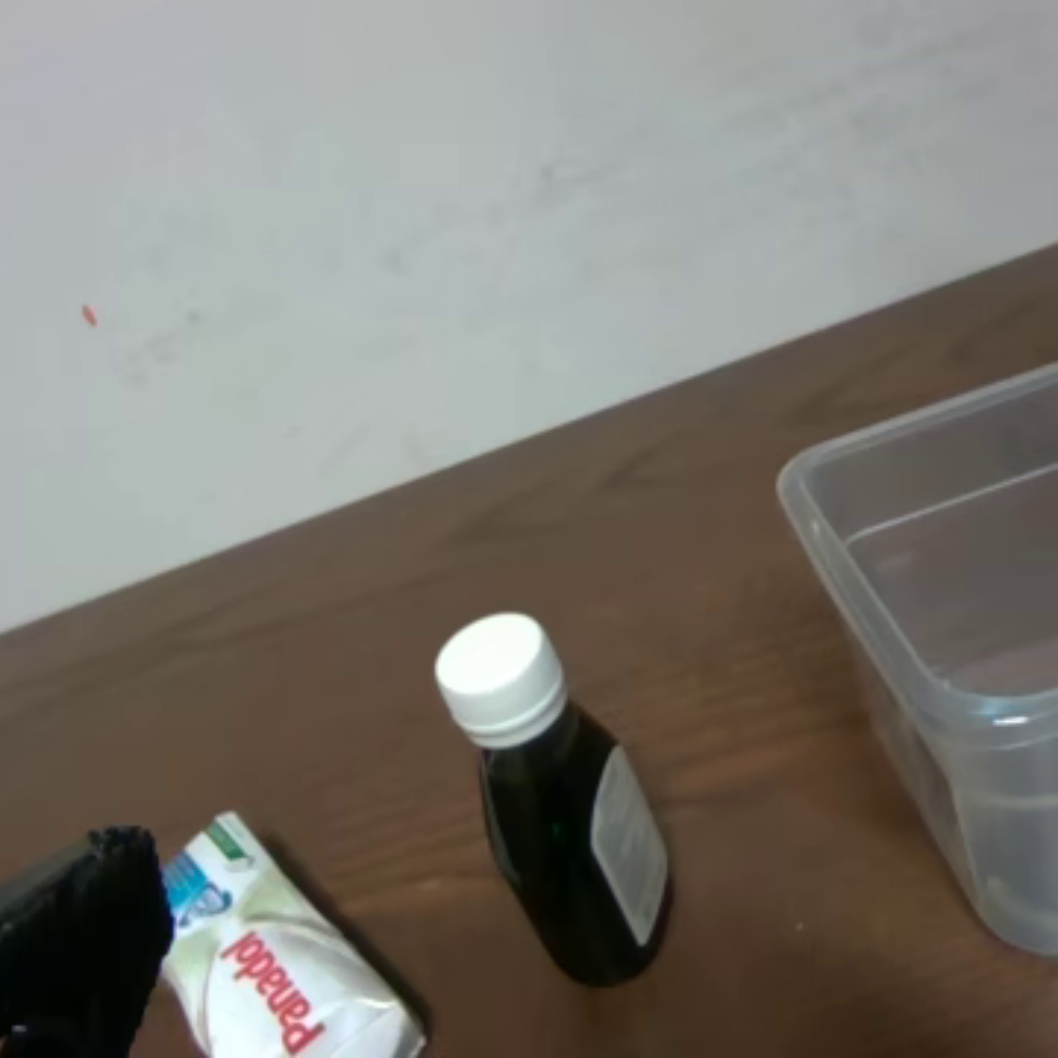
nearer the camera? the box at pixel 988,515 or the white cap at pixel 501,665 The white cap
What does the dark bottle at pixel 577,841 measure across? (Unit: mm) 44 millimetres
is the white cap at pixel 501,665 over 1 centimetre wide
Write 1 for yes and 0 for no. 1
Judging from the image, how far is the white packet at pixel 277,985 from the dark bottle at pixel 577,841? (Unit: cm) 10.4 centimetres
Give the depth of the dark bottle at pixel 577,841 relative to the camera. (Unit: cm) 25.2 centimetres
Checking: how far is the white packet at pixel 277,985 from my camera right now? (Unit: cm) 27.6 centimetres
